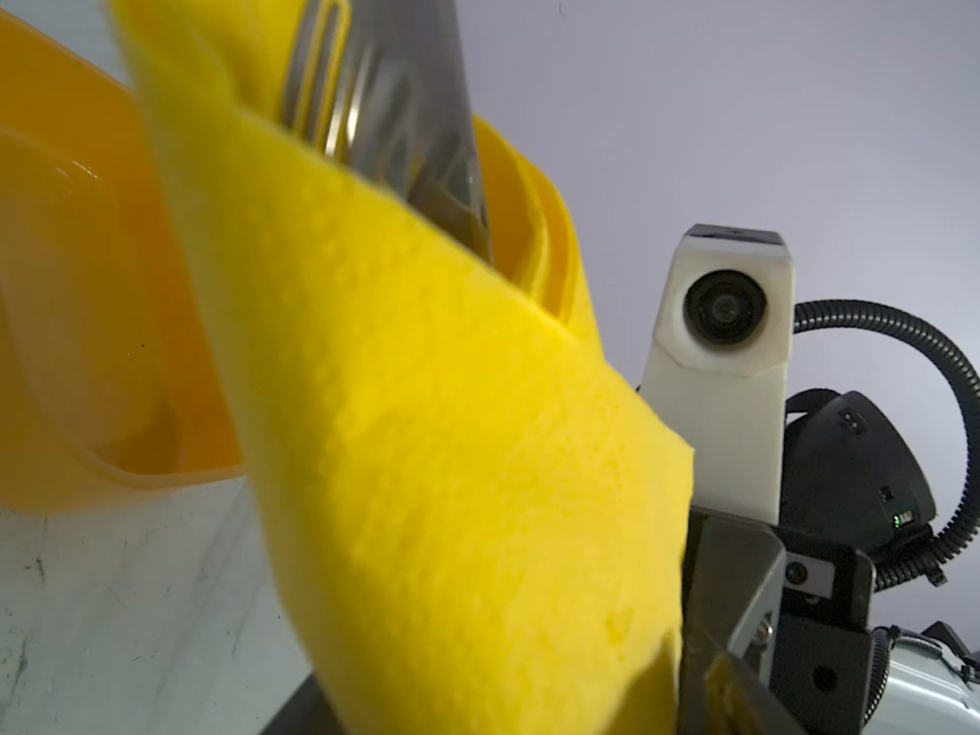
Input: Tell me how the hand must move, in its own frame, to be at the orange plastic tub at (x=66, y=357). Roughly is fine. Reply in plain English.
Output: The TCP reaches the orange plastic tub at (x=66, y=357) after a tool-frame translation of 0.26 metres to the left, 0.06 metres down and 0.23 metres forward.
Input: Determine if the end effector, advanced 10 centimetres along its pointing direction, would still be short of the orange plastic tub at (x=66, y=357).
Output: Yep.
